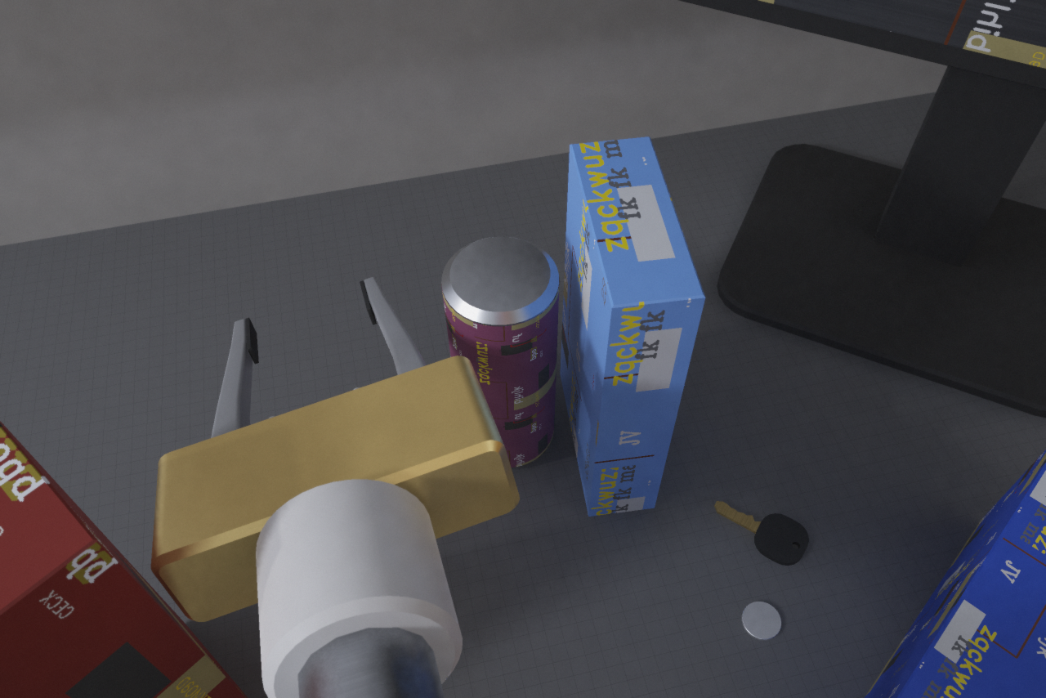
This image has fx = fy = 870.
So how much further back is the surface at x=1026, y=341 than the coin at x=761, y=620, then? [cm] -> Approximately 9.1 centimeters.
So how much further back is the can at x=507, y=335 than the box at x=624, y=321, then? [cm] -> Approximately 5.0 centimeters.
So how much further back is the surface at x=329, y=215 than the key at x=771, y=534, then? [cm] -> Approximately 14.9 centimeters.
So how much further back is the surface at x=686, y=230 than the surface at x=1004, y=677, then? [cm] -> Approximately 27.5 centimeters.
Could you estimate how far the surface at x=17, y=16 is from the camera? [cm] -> Around 55.5 centimeters.
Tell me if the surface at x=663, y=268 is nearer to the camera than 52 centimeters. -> yes
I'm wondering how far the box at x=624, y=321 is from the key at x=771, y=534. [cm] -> It comes to 18.5 centimeters.
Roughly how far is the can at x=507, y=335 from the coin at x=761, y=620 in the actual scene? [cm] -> Roughly 19.1 centimeters in a straight line.
